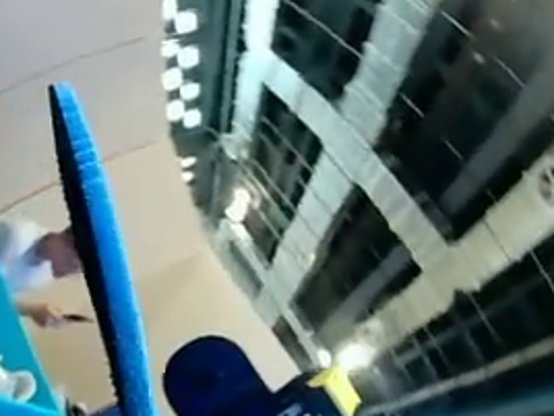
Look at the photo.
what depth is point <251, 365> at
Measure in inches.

~11.9 inches.

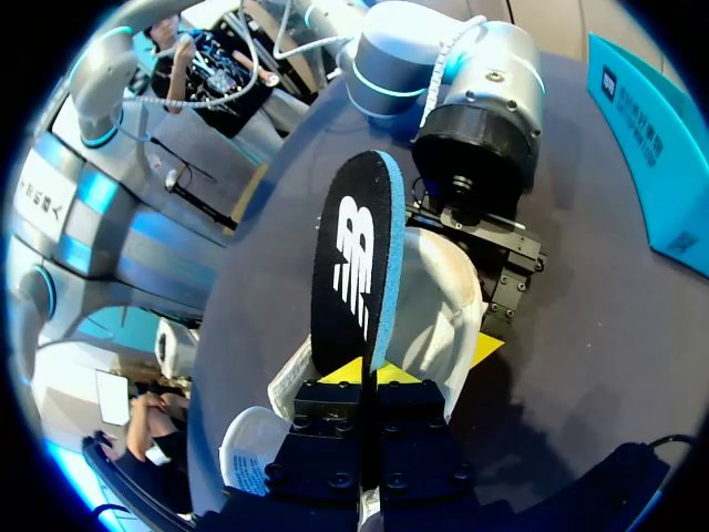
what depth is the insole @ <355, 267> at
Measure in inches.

~4.4 inches.

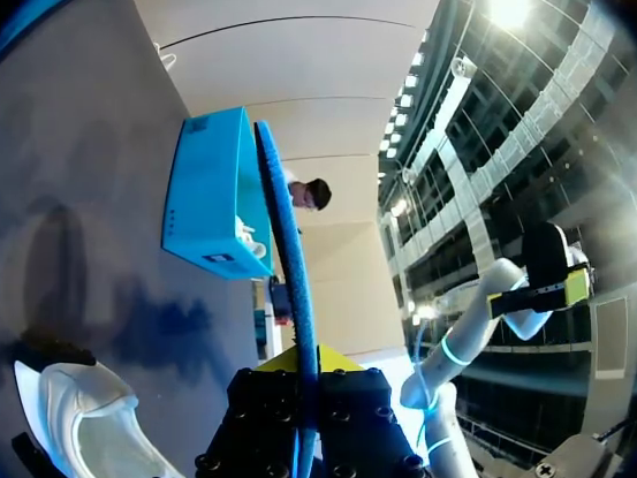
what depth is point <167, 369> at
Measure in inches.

~11.7 inches.

